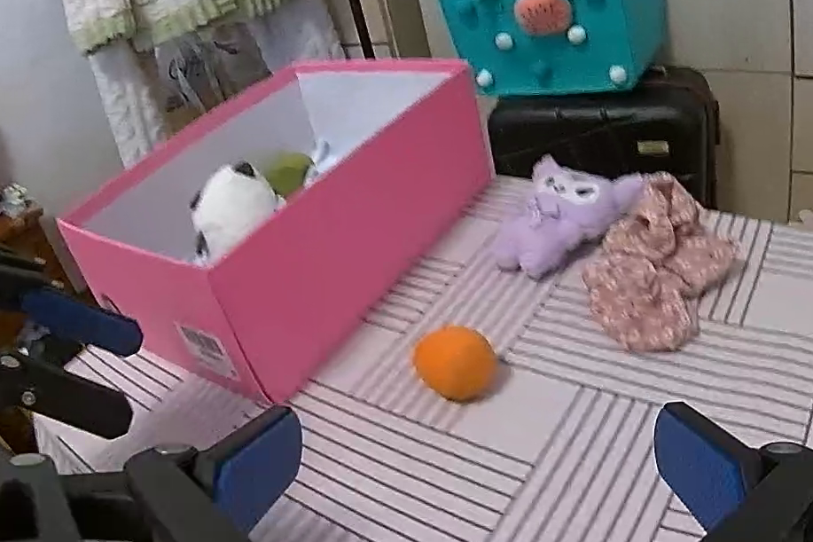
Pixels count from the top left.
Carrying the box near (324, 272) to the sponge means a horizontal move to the right in the frame.
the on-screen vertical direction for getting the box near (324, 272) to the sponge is down
